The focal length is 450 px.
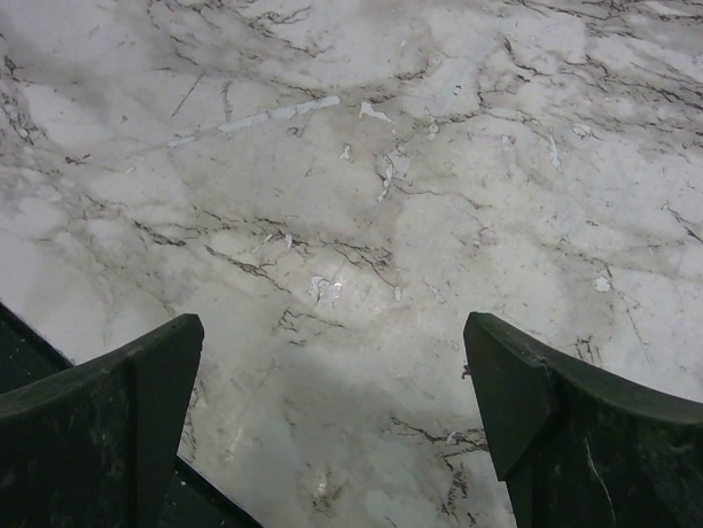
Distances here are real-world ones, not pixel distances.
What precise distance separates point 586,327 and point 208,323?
0.157 m

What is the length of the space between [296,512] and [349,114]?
0.177 meters

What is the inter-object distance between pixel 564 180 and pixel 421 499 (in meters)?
0.145

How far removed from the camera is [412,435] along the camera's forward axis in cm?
17.2

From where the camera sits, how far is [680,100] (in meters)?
0.204

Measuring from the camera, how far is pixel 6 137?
246mm

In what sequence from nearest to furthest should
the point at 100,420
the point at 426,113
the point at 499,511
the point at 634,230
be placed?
the point at 100,420 → the point at 499,511 → the point at 634,230 → the point at 426,113

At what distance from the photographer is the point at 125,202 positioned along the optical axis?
0.222 meters

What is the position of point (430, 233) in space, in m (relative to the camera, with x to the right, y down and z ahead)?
(0.035, -0.013, 0.198)

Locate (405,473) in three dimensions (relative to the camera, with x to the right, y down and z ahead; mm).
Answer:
(20, 78, 168)

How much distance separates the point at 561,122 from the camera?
0.208 m

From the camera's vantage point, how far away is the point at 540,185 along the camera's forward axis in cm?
19.9

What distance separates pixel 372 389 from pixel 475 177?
104 mm

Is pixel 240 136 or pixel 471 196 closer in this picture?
pixel 471 196

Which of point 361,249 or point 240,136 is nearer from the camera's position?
point 361,249

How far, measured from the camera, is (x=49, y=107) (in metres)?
0.249

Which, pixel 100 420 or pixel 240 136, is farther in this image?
pixel 240 136

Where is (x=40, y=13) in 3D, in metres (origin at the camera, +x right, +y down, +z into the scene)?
(-0.190, -0.153, 0.275)

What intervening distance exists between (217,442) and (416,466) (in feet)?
0.260

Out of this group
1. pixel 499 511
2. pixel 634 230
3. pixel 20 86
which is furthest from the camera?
pixel 20 86

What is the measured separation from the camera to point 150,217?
218 mm

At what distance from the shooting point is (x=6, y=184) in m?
0.235

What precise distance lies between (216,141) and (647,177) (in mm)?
201
